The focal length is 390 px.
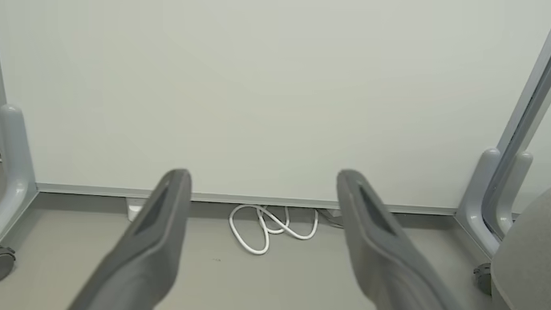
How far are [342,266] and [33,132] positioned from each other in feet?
2.137

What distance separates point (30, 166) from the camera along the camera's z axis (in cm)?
75.0

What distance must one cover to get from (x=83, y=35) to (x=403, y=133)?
611mm

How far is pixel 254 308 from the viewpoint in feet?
2.239

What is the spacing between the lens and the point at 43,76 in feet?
2.199

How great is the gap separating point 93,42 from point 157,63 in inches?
4.23

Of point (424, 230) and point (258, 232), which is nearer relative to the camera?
point (258, 232)

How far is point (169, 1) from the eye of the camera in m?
0.624

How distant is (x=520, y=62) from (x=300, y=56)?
420mm

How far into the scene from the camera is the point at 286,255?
0.804 metres

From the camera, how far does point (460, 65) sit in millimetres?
721

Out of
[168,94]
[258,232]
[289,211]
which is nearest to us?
[168,94]

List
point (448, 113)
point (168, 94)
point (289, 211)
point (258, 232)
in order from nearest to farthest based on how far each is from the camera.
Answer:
point (168, 94) < point (448, 113) < point (258, 232) < point (289, 211)

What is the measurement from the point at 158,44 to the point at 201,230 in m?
0.391

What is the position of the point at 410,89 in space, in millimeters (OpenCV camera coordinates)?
(255, -124, 738)

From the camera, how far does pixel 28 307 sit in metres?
0.623

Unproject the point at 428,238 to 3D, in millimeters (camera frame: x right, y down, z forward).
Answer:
(361, 195, 919)

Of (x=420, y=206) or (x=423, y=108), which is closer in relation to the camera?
(x=423, y=108)

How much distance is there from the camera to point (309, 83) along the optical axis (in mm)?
715

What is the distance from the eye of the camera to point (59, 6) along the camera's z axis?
0.616 meters

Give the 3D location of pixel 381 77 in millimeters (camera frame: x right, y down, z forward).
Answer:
(196, -144, 721)

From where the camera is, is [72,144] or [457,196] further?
[457,196]

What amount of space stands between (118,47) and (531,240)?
727mm
